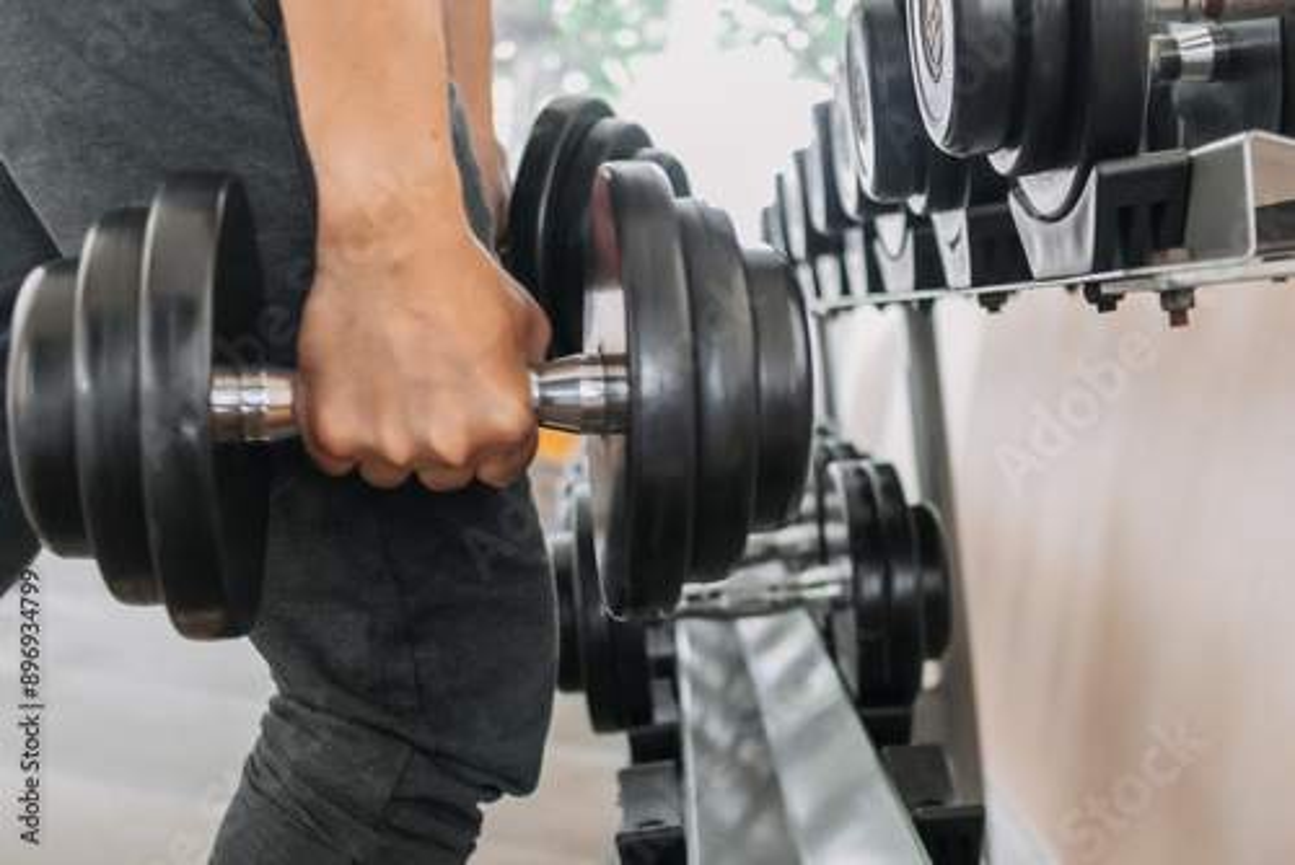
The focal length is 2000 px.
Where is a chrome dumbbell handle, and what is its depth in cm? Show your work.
Pixel: (552, 397)
Edges: (216, 407), (625, 392)
Apparent size = √((625 − 216)² + (407 − 392)²) = 409 px
Actual size ≈ 15.9 cm
Distance = focal length × actual size ÷ apparent size = 2000 × 15.9 ÷ 409 = 77.8 cm
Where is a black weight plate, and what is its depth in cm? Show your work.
Pixel: (182, 413)
Edges: (192, 174), (208, 635)
Apparent size = √((208 − 192)² + (635 − 174)²) = 461 px
Actual size ≈ 16.7 cm
Distance = focal length × actual size ÷ apparent size = 2000 × 16.7 ÷ 461 = 72.5 cm
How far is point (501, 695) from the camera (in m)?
0.876
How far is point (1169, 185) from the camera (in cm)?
70.7
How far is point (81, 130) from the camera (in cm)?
81.3
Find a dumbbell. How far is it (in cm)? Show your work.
Pixel: (226, 397)
Edges: (9, 405), (809, 381)
Apparent size = √((809 − 9)² + (405 − 381)²) = 800 px
Actual size ≈ 29.5 cm
Distance = focal length × actual size ÷ apparent size = 2000 × 29.5 ÷ 800 = 73.8 cm
